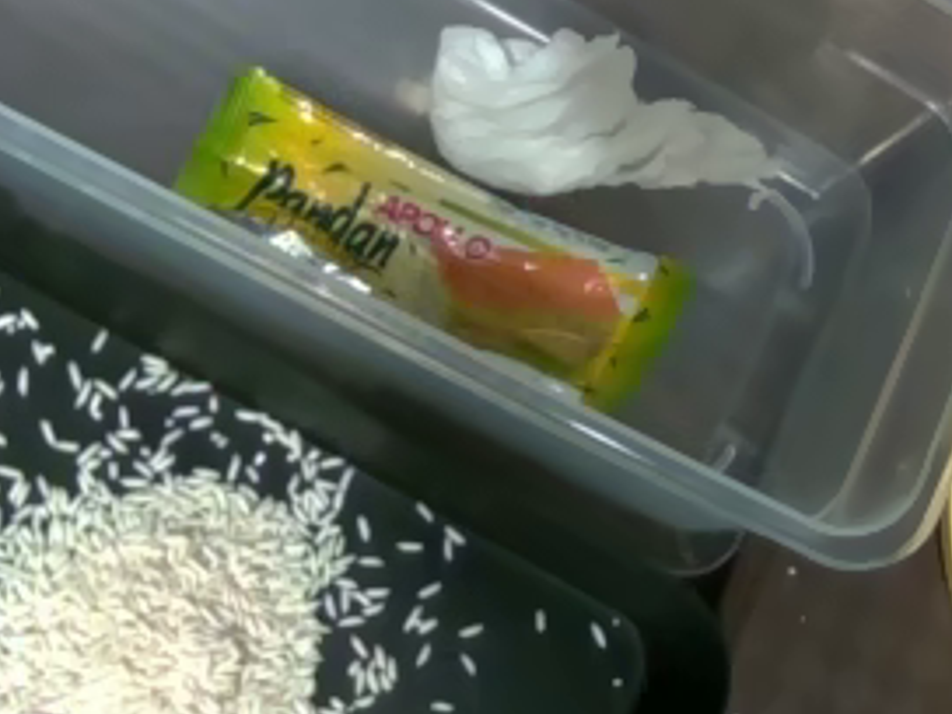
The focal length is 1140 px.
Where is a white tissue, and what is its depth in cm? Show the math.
Position in the image: (540, 124)
Edges: (431, 109), (724, 120)
Size in pixels = sqrt((724 - 431)^2 + (120 - 109)^2) = 293 px
True size ≈ 8.3 cm
Distance from the camera = focal length * true size / size in pixels = 1140 * 8.3 / 293 = 32.3 cm
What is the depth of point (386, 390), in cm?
29.5
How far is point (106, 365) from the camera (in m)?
0.297
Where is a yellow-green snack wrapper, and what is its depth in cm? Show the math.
Position in the image: (533, 288)
Edges: (214, 123), (659, 346)
Size in pixels = sqrt((659 - 214)^2 + (346 - 123)^2) = 498 px
True size ≈ 13.2 cm
Distance from the camera = focal length * true size / size in pixels = 1140 * 13.2 / 498 = 30.2 cm
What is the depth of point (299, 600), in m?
0.297
